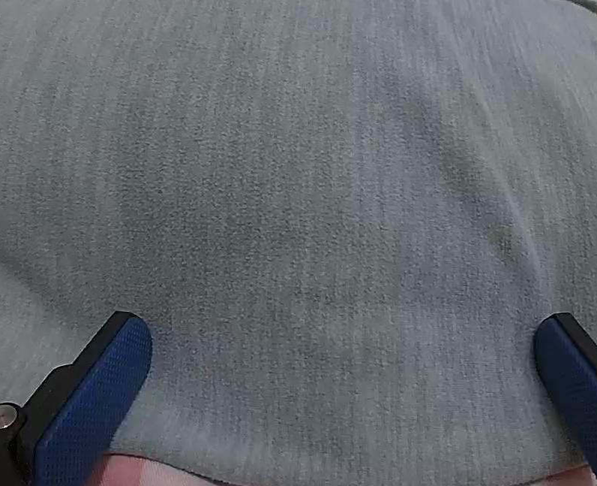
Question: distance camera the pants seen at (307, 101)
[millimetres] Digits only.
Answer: 104

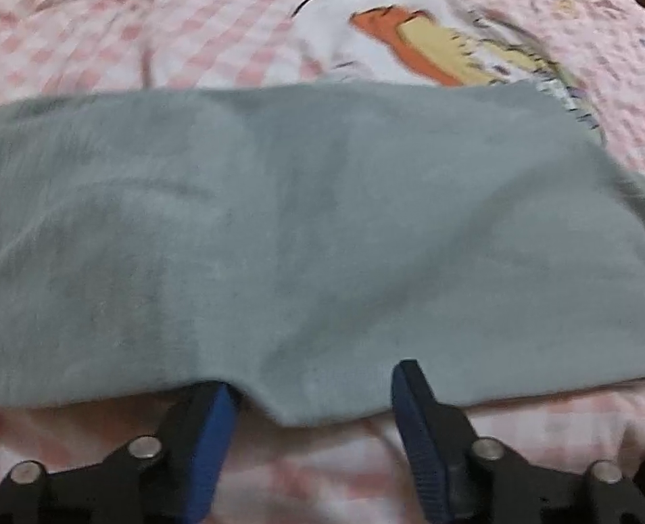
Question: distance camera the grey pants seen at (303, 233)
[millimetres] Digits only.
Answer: 183

